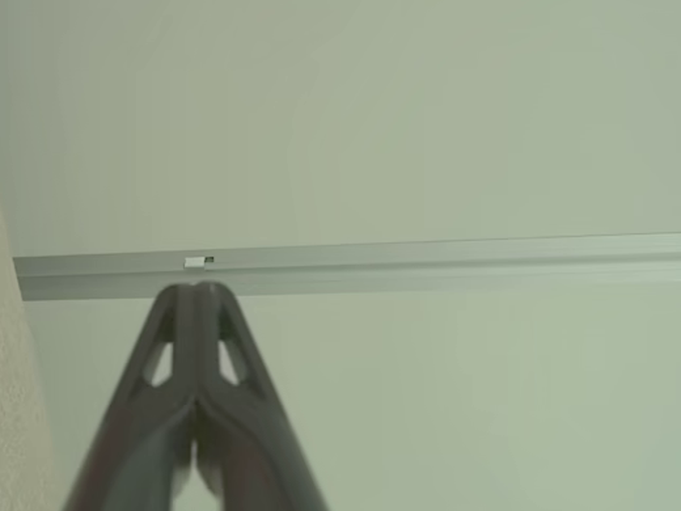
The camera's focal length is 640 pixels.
Query: From where this photo was taken, how far away is the spot at x=219, y=15?
Options: 46.8 inches | 25.1 inches
Result: 25.1 inches
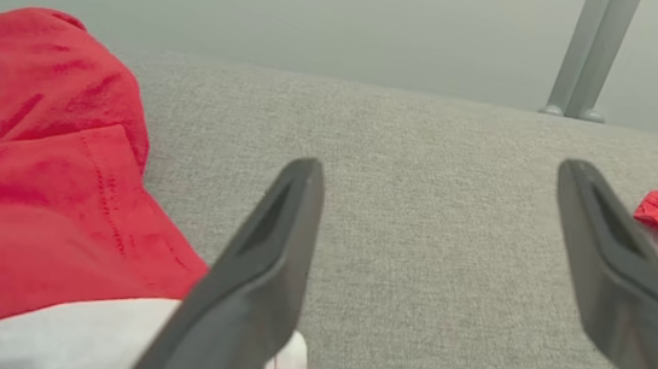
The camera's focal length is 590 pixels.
Query: From where this photo was taken, how far away is the spot at x=508, y=75?
Options: 53.2 inches | 16.0 inches | 29.2 inches | 96.8 inches
Result: 29.2 inches
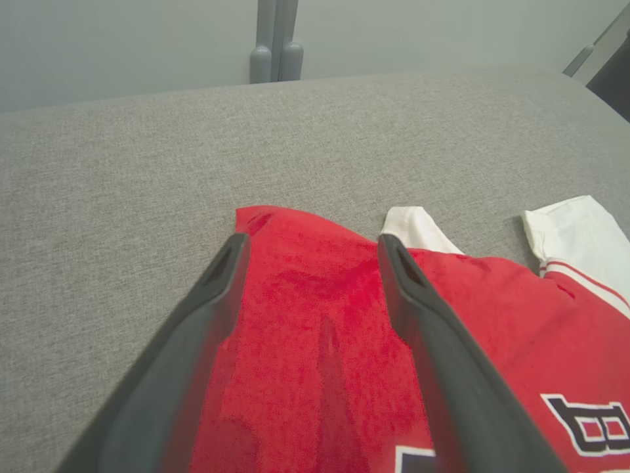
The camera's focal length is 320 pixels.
Query: From where this photo was taken, how far away is the spot at x=510, y=81?
Options: 16.6 inches | 37.4 inches | 24.9 inches | 56.2 inches
Result: 16.6 inches
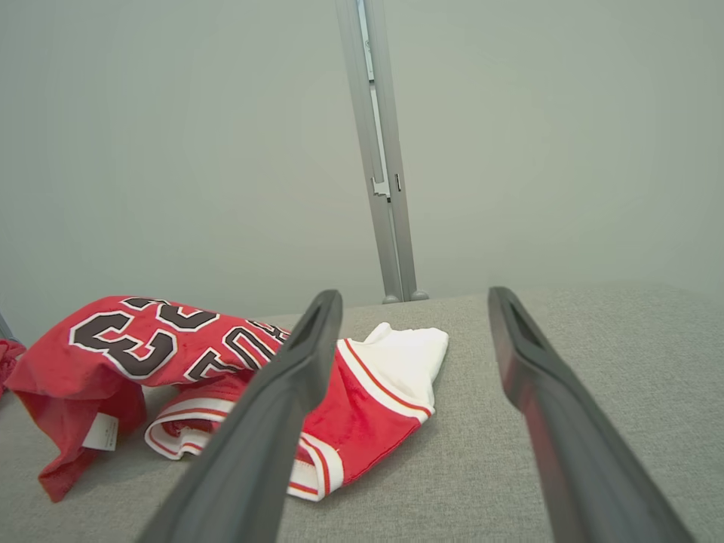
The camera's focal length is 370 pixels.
Query: From where this photo was taken, how far away is the jersey located at x=146, y=339?
Options: 11.9 inches | 6.8 inches
Result: 11.9 inches
